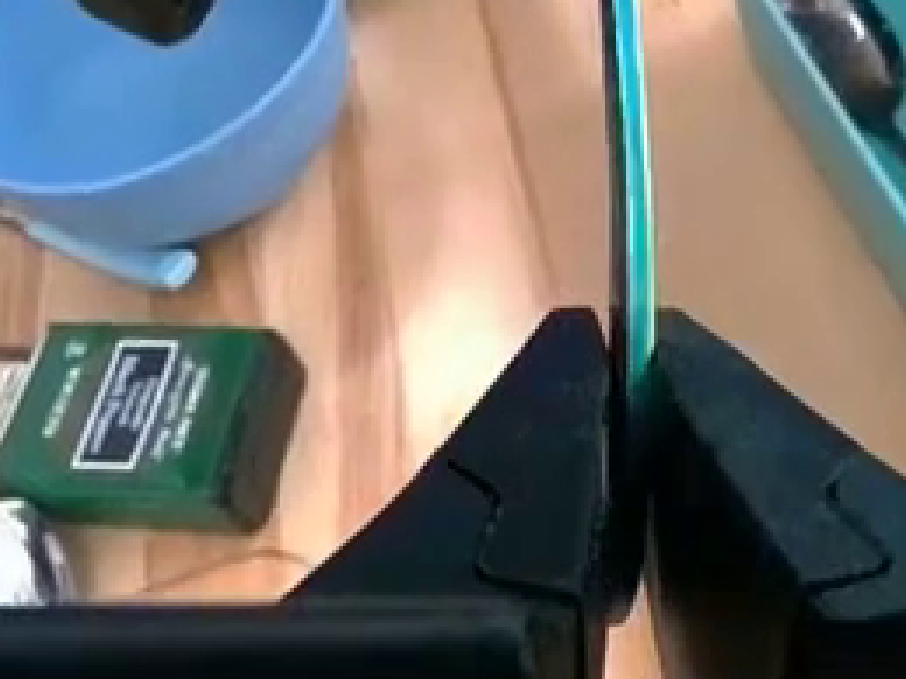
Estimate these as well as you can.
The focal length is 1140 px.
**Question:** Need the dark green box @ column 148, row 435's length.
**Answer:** 8.5 centimeters

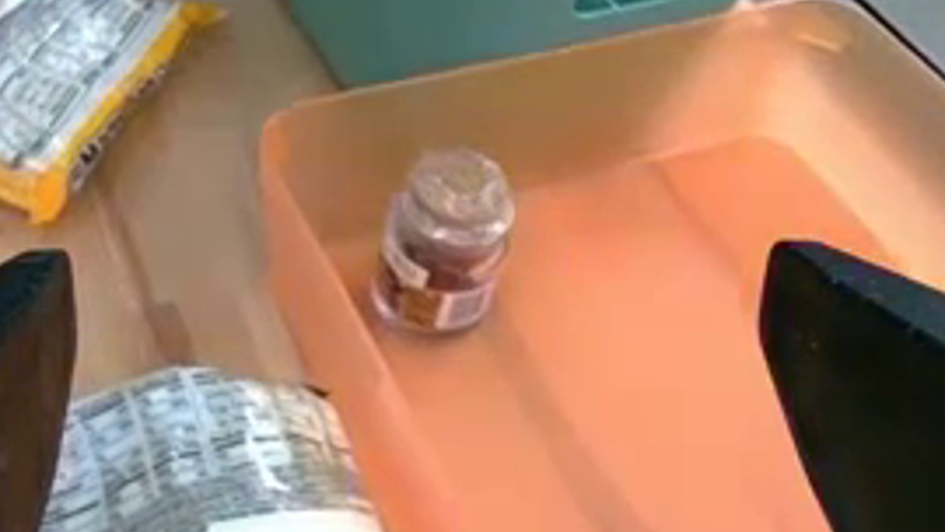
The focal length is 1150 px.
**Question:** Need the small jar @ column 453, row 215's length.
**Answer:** 6.2 centimeters

